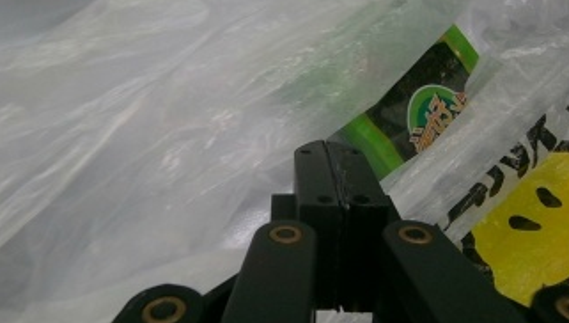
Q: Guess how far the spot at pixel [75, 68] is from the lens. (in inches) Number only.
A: 5.9
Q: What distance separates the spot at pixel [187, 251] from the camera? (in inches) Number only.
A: 4.9
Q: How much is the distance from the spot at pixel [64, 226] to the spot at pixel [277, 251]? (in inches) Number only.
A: 3.0
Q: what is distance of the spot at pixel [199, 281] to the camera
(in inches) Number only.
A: 4.8
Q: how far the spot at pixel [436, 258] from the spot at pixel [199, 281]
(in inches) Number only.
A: 3.1
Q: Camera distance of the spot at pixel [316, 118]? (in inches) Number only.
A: 6.5
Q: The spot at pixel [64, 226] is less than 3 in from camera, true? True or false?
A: false
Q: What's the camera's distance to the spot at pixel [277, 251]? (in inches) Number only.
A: 2.7
